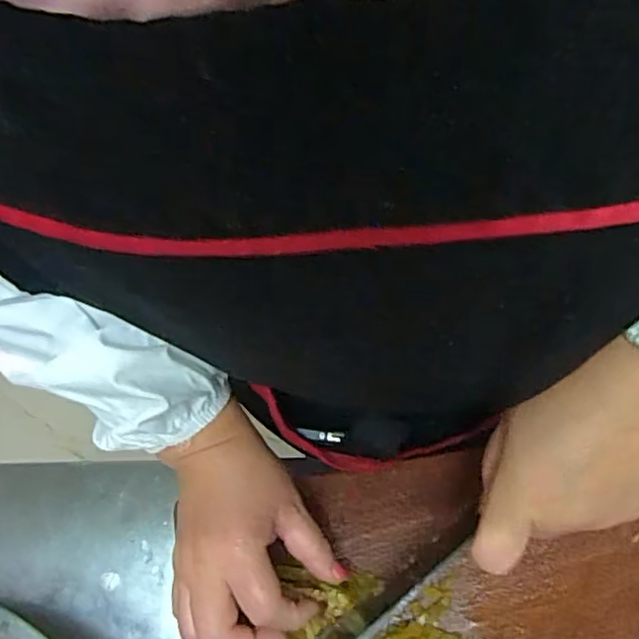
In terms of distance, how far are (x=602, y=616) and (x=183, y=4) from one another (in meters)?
0.392

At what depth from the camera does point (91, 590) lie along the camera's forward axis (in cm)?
42.6

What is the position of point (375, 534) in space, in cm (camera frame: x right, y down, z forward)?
(3.7, 14.3, 39.5)

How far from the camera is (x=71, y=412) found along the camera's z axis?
131.6 centimetres

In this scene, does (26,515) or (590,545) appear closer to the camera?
(590,545)

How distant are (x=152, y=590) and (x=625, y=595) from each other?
31.8 centimetres

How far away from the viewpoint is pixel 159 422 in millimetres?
351

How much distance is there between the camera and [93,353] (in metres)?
0.326

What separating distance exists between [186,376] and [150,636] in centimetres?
19.9

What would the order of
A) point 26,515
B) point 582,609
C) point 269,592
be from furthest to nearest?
point 26,515, point 582,609, point 269,592

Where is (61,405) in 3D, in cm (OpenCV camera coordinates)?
(-51.4, 18.6, 131.4)

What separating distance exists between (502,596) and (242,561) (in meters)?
0.172

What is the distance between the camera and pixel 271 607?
0.323 meters

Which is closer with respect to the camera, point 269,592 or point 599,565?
point 269,592

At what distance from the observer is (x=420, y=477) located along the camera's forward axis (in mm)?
406

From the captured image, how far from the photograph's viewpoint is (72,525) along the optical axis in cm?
44.8

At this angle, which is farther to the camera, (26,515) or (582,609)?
(26,515)

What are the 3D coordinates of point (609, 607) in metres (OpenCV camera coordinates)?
(0.186, 0.185, 0.361)

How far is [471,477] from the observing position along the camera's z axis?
39.0 cm

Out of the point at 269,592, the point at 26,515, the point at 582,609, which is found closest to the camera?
the point at 269,592

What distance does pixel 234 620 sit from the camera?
33.0cm

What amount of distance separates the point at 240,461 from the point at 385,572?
11.9 centimetres

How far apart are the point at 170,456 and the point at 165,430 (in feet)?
0.106
